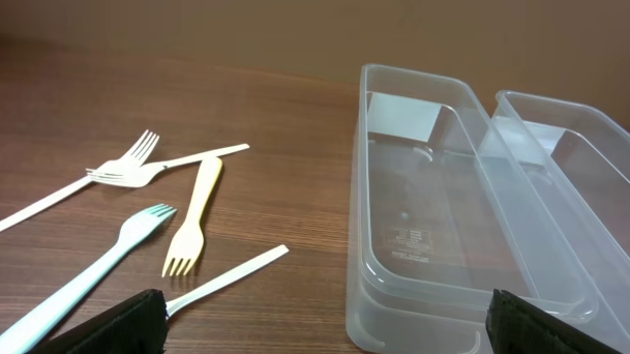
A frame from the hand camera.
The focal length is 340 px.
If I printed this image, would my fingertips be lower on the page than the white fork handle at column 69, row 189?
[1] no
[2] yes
2
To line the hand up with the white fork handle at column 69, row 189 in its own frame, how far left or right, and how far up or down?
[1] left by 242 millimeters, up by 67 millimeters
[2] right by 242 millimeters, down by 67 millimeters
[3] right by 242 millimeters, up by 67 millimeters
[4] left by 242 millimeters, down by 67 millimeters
4
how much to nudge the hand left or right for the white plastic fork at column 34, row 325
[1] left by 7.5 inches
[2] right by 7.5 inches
1
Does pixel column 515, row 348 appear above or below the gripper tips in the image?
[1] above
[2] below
2
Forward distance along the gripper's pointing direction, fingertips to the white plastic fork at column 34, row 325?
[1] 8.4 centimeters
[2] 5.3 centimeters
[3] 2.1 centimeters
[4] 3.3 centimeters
1
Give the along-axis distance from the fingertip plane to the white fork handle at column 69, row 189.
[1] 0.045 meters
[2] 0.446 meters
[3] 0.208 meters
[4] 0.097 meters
3
